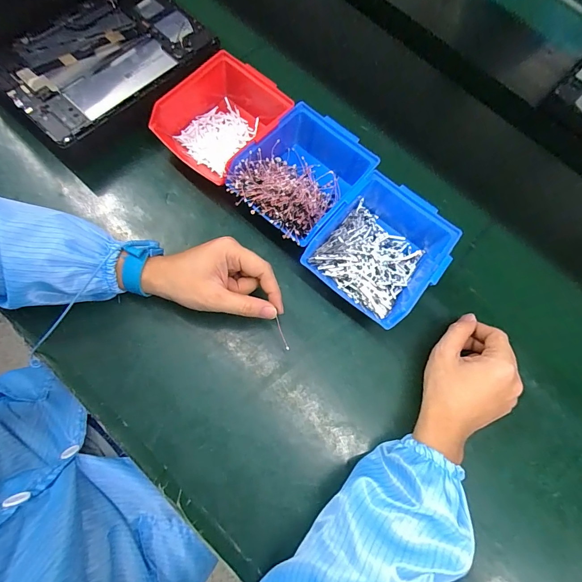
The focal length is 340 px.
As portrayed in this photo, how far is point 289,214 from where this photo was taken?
384 mm

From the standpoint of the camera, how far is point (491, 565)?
13.77 inches

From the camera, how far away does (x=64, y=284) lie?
0.307 m

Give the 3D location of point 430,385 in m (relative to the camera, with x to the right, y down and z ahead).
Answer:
(0.140, 0.096, 0.356)

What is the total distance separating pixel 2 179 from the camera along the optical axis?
39.2 cm

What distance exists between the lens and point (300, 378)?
377 millimetres

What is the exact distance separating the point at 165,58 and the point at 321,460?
0.502m

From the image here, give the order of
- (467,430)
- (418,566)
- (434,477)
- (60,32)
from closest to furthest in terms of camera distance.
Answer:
(418,566)
(434,477)
(467,430)
(60,32)

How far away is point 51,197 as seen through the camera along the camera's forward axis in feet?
1.308

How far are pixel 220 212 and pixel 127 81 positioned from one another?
0.191 meters

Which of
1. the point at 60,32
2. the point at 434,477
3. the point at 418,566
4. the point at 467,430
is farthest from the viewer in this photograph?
the point at 60,32

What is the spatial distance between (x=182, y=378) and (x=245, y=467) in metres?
0.111

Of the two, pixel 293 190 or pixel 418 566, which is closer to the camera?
pixel 418 566

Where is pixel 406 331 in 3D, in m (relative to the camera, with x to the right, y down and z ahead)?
(0.135, 0.047, 0.412)

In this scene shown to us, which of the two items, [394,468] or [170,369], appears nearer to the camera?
[394,468]

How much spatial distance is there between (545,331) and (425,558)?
0.978 ft

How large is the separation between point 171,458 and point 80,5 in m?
0.538

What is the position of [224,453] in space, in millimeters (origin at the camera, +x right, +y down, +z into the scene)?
(-68, 165, 349)

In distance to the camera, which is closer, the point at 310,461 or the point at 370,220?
the point at 310,461

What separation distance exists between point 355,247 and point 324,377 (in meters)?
0.153

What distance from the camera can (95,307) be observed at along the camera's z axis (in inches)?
14.49

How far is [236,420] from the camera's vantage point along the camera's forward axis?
14.19 inches

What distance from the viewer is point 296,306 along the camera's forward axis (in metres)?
0.400
